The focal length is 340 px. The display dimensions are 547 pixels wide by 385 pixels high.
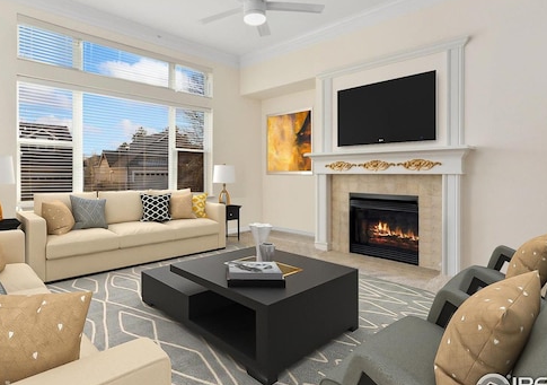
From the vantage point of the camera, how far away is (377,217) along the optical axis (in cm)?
456

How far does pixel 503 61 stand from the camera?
3.48m

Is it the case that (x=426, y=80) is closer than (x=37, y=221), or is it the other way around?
(x=37, y=221)

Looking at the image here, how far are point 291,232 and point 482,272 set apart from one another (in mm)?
4174

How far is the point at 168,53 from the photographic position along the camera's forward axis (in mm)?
4979

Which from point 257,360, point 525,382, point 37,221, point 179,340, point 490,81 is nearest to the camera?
point 525,382

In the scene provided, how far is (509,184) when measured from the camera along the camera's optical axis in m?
3.50

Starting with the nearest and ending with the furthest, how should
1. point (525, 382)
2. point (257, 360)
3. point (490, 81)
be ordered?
point (525, 382) < point (257, 360) < point (490, 81)

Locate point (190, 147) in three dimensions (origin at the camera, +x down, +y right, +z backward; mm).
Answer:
(-750, -1394, -5505)

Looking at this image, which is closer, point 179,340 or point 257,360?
point 257,360

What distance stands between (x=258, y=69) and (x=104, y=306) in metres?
4.44

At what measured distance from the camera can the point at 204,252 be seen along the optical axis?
441cm

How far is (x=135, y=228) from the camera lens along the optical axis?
12.3 feet

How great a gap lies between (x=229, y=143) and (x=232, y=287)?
13.7 feet

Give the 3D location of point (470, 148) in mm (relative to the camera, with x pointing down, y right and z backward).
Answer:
(-458, 2030, -3630)

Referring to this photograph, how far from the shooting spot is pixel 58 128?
4076mm

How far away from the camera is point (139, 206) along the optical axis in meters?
4.33

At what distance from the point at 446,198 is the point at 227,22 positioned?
353 centimetres

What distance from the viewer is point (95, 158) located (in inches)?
174

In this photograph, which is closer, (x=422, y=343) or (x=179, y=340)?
(x=422, y=343)

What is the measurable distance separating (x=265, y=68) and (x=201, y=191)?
2.32 meters

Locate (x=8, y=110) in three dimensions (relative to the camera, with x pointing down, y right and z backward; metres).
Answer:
(-0.92, -2.98, -3.59)

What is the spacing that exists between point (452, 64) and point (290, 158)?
2832 mm
